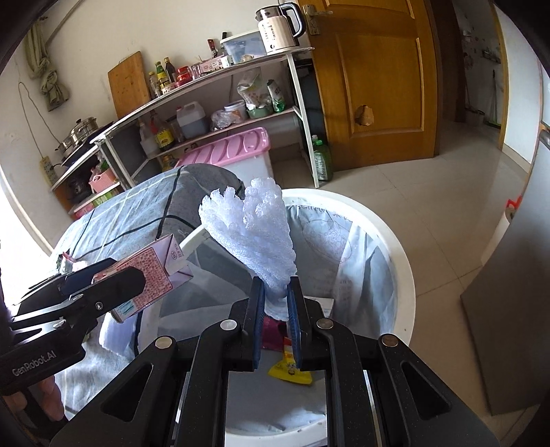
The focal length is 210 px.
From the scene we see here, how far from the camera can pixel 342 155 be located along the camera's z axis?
1100 millimetres

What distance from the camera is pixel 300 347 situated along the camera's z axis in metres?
0.069

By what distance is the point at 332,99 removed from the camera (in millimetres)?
892

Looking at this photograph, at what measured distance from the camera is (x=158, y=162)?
1.301m

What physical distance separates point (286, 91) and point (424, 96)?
32.80 inches

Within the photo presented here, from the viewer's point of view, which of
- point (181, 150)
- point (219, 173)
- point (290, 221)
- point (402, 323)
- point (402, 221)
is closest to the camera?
point (402, 323)

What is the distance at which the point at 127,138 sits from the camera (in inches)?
38.31

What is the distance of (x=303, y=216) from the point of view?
23.1 centimetres

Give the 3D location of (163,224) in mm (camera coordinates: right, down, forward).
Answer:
(-167, -11, 292)

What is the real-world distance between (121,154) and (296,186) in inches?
40.55

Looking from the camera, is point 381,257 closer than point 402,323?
No

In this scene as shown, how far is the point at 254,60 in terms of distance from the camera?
641 millimetres

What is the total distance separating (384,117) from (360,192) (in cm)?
47.1

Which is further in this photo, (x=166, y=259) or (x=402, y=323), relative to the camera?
(x=166, y=259)

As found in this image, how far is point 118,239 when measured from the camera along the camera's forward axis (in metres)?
0.301

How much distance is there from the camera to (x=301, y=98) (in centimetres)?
77.3

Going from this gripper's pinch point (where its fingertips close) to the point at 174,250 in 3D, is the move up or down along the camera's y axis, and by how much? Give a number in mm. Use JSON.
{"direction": "up", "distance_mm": 23}

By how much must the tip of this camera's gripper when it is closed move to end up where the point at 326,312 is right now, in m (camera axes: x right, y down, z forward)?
(0.058, 0.056, 0.094)

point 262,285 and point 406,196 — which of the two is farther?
point 406,196

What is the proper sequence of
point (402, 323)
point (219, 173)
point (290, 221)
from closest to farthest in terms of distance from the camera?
point (402, 323) < point (290, 221) < point (219, 173)

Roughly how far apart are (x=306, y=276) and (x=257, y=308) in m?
0.187

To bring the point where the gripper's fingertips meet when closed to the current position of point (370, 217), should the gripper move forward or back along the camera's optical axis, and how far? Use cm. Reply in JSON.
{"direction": "forward", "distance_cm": 3.2}

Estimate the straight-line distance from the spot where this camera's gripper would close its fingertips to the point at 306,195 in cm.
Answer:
11.5

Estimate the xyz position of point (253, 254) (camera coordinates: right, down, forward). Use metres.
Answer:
(-0.010, 0.011, 0.101)

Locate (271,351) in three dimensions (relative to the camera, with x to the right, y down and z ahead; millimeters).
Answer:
(-3, 147, 230)

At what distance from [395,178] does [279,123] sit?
2.530 feet

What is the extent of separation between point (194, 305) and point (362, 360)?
0.212m
